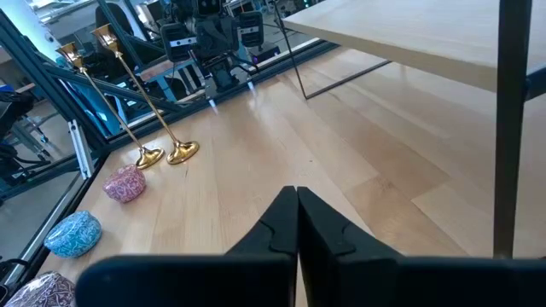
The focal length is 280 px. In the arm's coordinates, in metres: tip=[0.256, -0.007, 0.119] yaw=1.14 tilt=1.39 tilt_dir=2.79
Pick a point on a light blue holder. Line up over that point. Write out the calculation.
Light blue holder: at (73, 235)
Spot straight below the gripper: below the image
Error right in the image ≈ -0.336 m
Error up in the image ≈ 0.170 m
Image right, in the arm's axes = (cos(yaw), sin(yaw)) = (cos(1.14), sin(1.14)) = (0.418, 0.909)
Image up, in the arm's axes = (-sin(yaw), cos(yaw)) = (-0.909, 0.418)
Move = error right · image right + error up · image up = -0.336 · (0.418, 0.909) + 0.170 · (-0.909, 0.418) = (-0.295, -0.234) m
Target = tip + move = (0.256, -0.007) + (-0.295, -0.234) = (-0.039, -0.241) m
Distance to move = √((-0.295)² + (-0.234)²) = 0.377 m
Already lined up (within 0.02 m)? 0.377 ≥ 0.02, so no
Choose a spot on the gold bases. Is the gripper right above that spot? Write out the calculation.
Gold bases: at (182, 152)
Spot straight below the gripper: below the image
Error right in the image ≈ -0.239 m
Error up in the image ≈ 0.358 m
Image right, in the arm's axes = (cos(yaw), sin(yaw)) = (cos(1.14), sin(1.14)) = (0.418, 0.909)
Image up, in the arm's axes = (-sin(yaw), cos(yaw)) = (-0.909, 0.418)
Move = error right · image right + error up · image up = -0.239 · (0.418, 0.909) + 0.358 · (-0.909, 0.418) = (-0.425, -0.068) m
Target = tip + move = (0.256, -0.007) + (-0.425, -0.068) = (-0.169, -0.075) m
Distance to move = √((-0.425)² + (-0.068)²) = 0.430 m
Lined up (within 0.02 m)? 0.430 ≥ 0.02, so no
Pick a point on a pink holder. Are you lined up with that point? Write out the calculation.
Pink holder: at (125, 182)
Spot straight below the gripper: below the image
Error right in the image ≈ -0.303 m
Error up in the image ≈ 0.268 m
Image right, in the arm's axes = (cos(yaw), sin(yaw)) = (cos(1.14), sin(1.14)) = (0.418, 0.909)
Image up, in the arm's axes = (-sin(yaw), cos(yaw)) = (-0.909, 0.418)
Move = error right · image right + error up · image up = -0.303 · (0.418, 0.909) + 0.268 · (-0.909, 0.418) = (-0.370, -0.163) m
Target = tip + move = (0.256, -0.007) + (-0.370, -0.163) = (-0.114, -0.170) m
Distance to move = √((-0.370)² + (-0.163)²) = 0.404 m
Lined up (within 0.02 m)? 0.404 ≥ 0.02, so no
